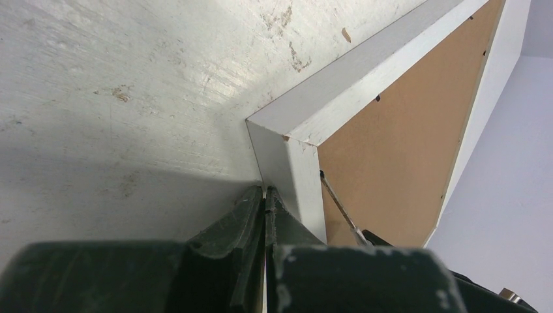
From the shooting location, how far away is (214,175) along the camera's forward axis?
12.7cm

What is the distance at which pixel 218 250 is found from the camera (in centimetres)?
6.9

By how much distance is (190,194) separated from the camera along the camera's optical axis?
12.1 cm

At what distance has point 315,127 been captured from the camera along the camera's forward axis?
12.4 cm

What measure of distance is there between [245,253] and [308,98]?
8.2 cm

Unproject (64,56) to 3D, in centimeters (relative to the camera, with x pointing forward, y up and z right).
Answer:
(7.4, 2.8, -5.6)

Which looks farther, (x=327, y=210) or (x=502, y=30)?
(x=502, y=30)

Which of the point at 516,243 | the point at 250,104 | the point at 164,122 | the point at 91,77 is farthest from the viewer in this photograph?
the point at 516,243

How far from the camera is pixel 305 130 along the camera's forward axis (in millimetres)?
120

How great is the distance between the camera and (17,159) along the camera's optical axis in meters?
0.075

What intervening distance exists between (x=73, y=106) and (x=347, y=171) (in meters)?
0.149

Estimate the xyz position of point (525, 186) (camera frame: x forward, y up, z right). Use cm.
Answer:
(66.6, -6.4, 60.0)

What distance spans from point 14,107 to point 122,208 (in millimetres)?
45

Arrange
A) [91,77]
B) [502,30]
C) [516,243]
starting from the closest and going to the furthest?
[91,77] < [502,30] < [516,243]

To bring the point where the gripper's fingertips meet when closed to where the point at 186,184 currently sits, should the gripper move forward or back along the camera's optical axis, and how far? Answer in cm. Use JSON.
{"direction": "back", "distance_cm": 3.1}

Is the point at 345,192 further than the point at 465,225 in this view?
No

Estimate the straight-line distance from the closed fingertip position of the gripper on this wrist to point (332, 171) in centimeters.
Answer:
4.5

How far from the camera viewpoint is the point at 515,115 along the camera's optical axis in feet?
2.317

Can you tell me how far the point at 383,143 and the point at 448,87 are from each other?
0.427 feet

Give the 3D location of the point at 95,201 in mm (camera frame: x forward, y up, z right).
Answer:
(94, -14, -60)

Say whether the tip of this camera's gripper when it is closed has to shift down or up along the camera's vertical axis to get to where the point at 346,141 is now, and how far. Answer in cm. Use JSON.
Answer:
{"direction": "up", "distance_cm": 2.8}

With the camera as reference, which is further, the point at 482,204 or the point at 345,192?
the point at 482,204

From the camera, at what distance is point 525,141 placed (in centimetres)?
68.3

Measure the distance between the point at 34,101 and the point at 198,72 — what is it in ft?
0.162

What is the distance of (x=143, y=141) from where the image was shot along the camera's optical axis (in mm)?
98

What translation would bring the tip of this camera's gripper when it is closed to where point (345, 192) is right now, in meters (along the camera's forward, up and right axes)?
(0.044, -0.005, 0.053)
